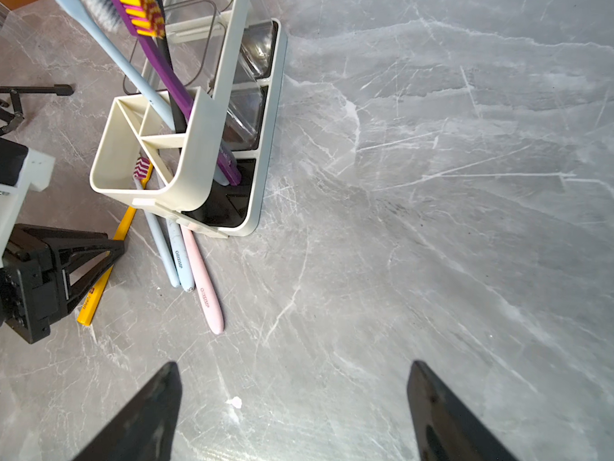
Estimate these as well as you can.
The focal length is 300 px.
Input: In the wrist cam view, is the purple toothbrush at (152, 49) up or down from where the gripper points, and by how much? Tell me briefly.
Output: Should be 3.4 in up.
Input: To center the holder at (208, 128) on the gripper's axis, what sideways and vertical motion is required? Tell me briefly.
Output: 2.4 in left and 1.5 in up, then it's aligned.
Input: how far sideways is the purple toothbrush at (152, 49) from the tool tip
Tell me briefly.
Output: Approximately 3.1 in left.
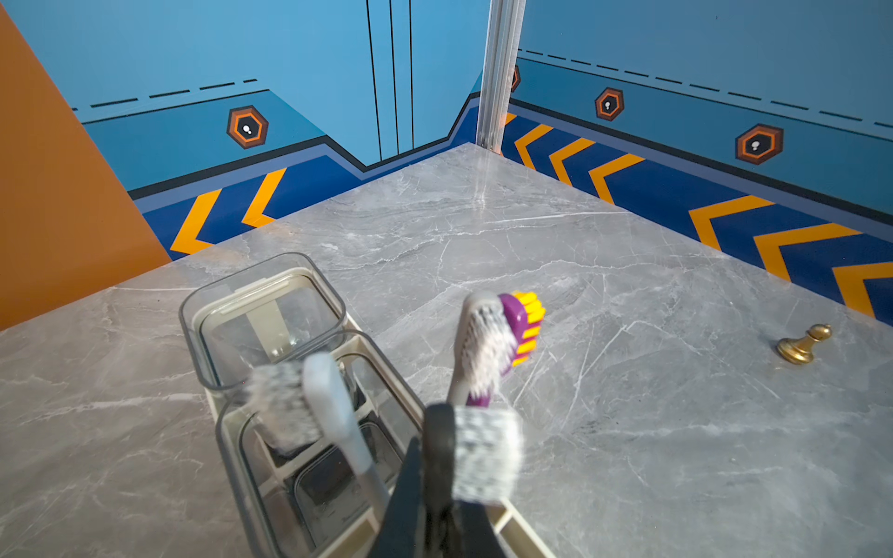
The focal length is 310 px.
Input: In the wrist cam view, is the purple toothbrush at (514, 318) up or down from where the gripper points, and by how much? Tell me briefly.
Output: Should be 1.6 in up.
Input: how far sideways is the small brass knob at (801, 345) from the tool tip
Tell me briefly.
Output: Approximately 13.5 in right.
